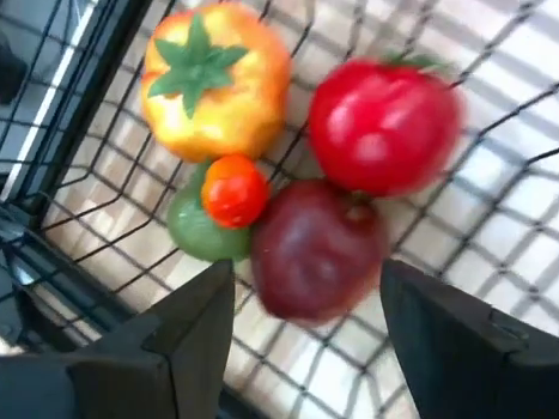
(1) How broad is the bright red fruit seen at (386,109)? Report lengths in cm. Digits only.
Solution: 6.4
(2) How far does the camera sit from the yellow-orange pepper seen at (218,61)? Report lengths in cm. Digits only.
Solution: 17.4
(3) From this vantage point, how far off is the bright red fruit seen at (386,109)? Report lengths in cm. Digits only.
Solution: 15.7
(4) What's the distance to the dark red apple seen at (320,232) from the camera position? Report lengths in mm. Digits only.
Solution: 176
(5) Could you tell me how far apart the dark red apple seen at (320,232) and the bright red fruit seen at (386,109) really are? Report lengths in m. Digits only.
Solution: 0.060
